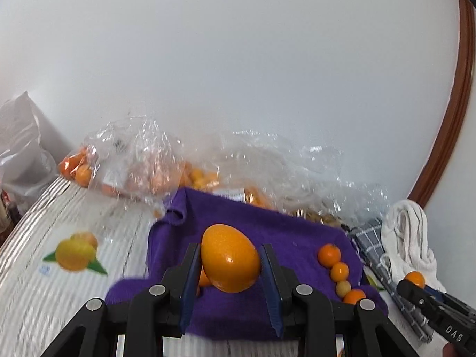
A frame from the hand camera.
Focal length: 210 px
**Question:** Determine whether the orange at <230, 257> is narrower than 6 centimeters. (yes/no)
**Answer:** Yes

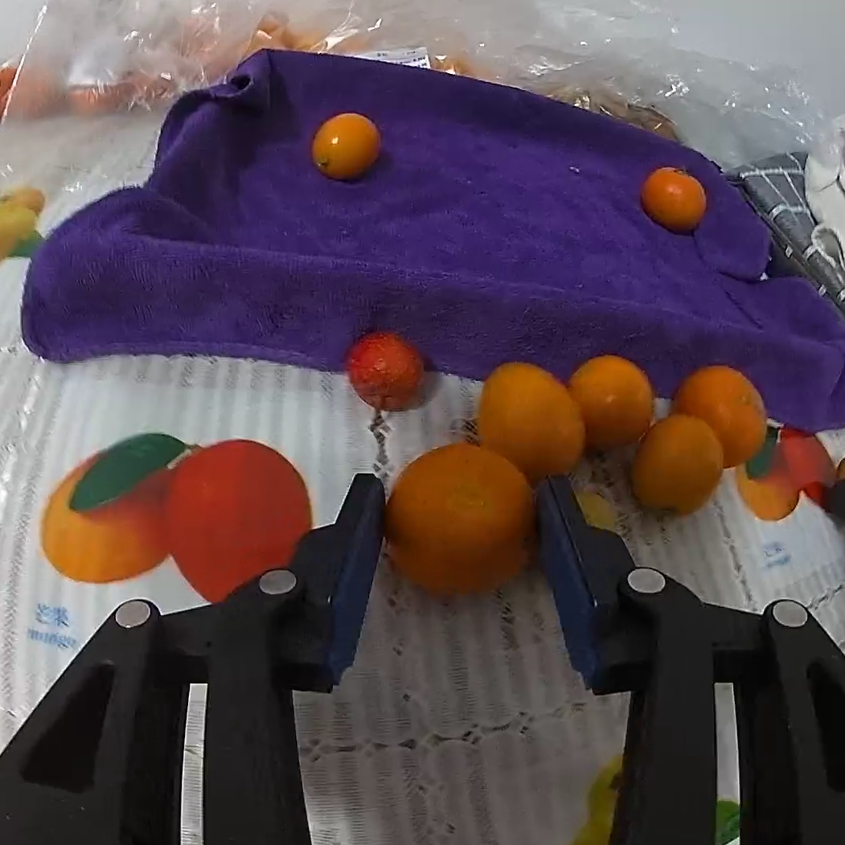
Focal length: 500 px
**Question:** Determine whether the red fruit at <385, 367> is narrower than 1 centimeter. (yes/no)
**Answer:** No

